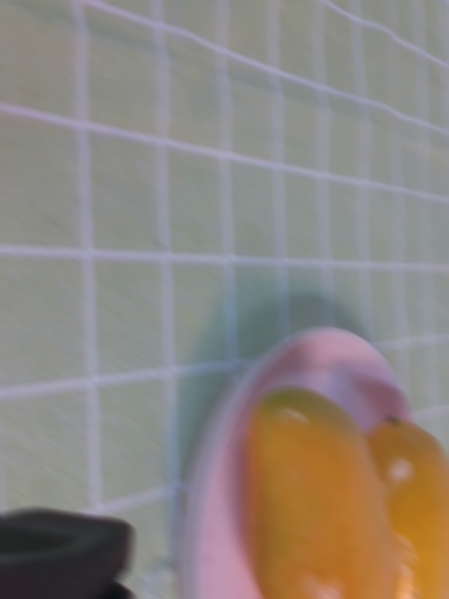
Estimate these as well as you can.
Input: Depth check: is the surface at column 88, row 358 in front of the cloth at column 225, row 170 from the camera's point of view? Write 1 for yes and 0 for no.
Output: 1
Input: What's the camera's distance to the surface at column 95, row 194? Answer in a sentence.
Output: The camera is 26.4 centimeters from the surface at column 95, row 194.
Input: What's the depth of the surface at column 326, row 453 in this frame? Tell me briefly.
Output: 27.8 centimeters or so.
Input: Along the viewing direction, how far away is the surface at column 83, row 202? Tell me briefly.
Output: About 26.0 centimeters from the camera.
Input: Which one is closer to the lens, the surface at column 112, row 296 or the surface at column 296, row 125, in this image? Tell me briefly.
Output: The surface at column 112, row 296.
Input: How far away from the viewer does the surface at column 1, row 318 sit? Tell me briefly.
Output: Looks like 23.3 centimeters.
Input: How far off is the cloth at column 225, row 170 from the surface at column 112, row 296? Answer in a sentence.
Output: They're about 8.8 centimeters apart.
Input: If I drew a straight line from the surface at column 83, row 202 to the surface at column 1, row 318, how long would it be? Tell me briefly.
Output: Approximately 5.5 centimeters.
